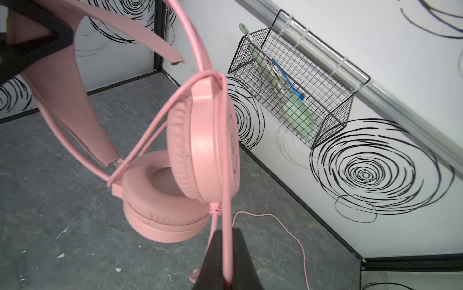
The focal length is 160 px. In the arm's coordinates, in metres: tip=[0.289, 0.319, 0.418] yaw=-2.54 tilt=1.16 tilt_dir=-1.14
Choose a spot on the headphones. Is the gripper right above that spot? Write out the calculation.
Headphones: pixel (200, 157)
Spot straight below the gripper: (166, 269)
Error right in the image: about -0.018 m, after correcting for the viewing angle (in raw pixels, the point is right of the landing spot)
Error up in the image: about 0.048 m
Image right, in the arm's axes = (cos(yaw), sin(yaw)) = (cos(-2.54), sin(-2.54)) = (-0.824, -0.566)
Image up, in the arm's axes = (-sin(yaw), cos(yaw)) = (0.566, -0.824)
Move = error right * image right + error up * image up = -0.018 * (-0.824, -0.566) + 0.048 * (0.566, -0.824) = (0.042, -0.029) m
Goal = tip + move = (0.289, 0.319) + (0.042, -0.029) = (0.331, 0.290) m
Length of the move = sqrt(0.042^2 + (-0.029)^2) = 0.051 m
Lined up (within 0.02 m)? 0.051 >= 0.02, so no
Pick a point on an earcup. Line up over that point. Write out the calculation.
Earcup: pixel (167, 216)
Spot straight below the gripper: (166, 269)
Error right in the image: about -0.030 m
Error up in the image: about 0.030 m
Image right, in the arm's axes = (cos(yaw), sin(yaw)) = (cos(-2.54), sin(-2.54)) = (-0.824, -0.566)
Image up, in the arm's axes = (-sin(yaw), cos(yaw)) = (0.566, -0.824)
Move = error right * image right + error up * image up = -0.030 * (-0.824, -0.566) + 0.030 * (0.566, -0.824) = (0.042, -0.008) m
Goal = tip + move = (0.289, 0.319) + (0.042, -0.008) = (0.331, 0.311) m
Length of the move = sqrt(0.042^2 + (-0.008)^2) = 0.043 m
Lined up before moving (within 0.02 m)? 0.043 >= 0.02, so no
